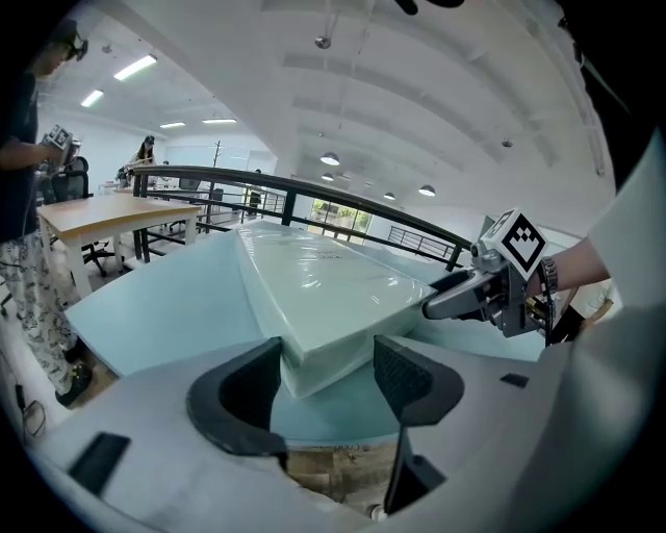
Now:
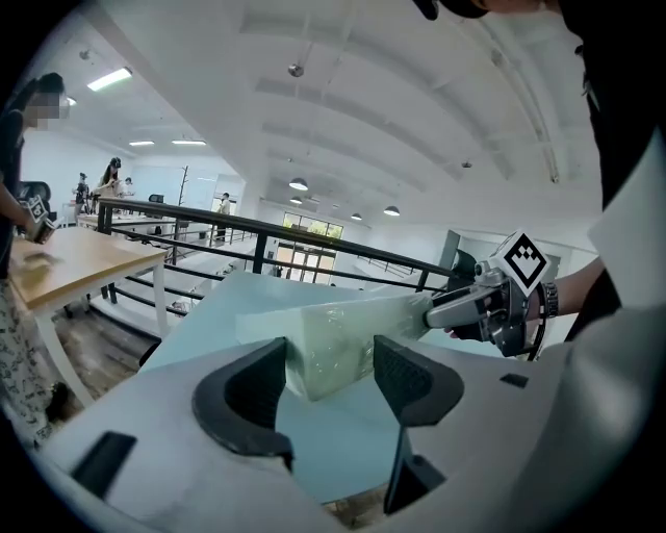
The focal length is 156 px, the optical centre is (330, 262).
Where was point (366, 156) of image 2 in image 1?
[401, 131]
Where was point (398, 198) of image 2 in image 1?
[434, 177]
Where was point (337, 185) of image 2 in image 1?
[370, 162]
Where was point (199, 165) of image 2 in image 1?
[230, 142]
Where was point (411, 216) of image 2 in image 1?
[448, 196]
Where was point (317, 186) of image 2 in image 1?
[350, 163]
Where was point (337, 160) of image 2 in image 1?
[370, 135]
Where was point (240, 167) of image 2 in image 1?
[271, 142]
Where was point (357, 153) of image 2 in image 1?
[391, 127]
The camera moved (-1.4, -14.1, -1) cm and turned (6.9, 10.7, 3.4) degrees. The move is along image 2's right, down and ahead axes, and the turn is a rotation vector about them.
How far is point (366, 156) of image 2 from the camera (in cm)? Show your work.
Match in image 1: (401, 131)
Lens distortion: too large to triangulate
Depth ≈ 408.2 cm
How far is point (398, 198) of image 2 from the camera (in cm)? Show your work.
Match in image 1: (434, 177)
Lens distortion: too large to triangulate
Depth ≈ 607.2 cm
